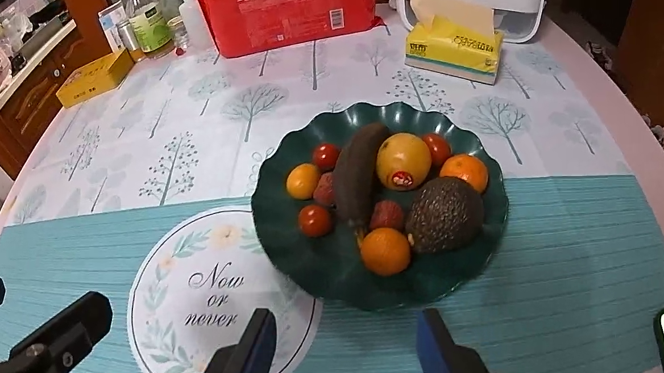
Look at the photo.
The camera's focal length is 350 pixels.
When adding a border on one side to centre the yellow tissue pack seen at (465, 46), which side is left without a border, left or right?
Left.

If this photo were rotated 180 degrees, which would then sit nearer the top edge, the yellow tissue pack or the big yellow fruit seen at (402, 159)?
The big yellow fruit.

If you slide a card upward over the picture from the bottom, which of the yellow tissue pack or the big yellow fruit seen at (402, 159) disappears later?
The yellow tissue pack.

Which of the big yellow fruit seen at (402, 159) or the yellow tissue pack would be the wrong answer to 'which is bigger in real life?'
The big yellow fruit.

